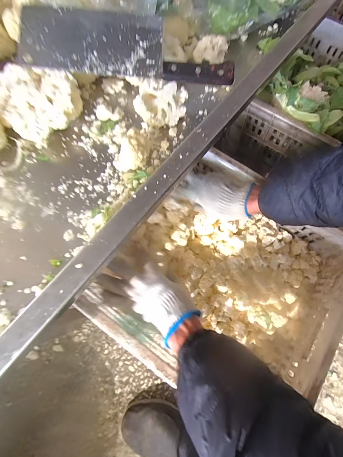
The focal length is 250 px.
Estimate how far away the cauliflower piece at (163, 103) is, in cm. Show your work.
Endpoints: (133, 100), (186, 100)
Real span ≈ 7.5 cm
Span in pixels = 186 - 133 = 53 px
Depth = focal length · real span / span in pixels = 250 · 7.5 / 53 = 35.4 cm
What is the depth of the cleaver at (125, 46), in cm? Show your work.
Endpoints: (19, 43), (233, 64)
Real span ≈ 29.4 cm
Span in pixels = √((233 - 19)² + (64 - 43)²) = 215 px
Depth = focal length · real span / span in pixels = 250 · 29.4 / 215 = 34.2 cm
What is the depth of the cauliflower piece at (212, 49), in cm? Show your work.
Endpoints: (194, 49), (227, 49)
Real span ≈ 5.3 cm
Span in pixels = 227 - 194 = 33 px
Depth = focal length · real span / span in pixels = 250 · 5.3 / 33 = 40.2 cm
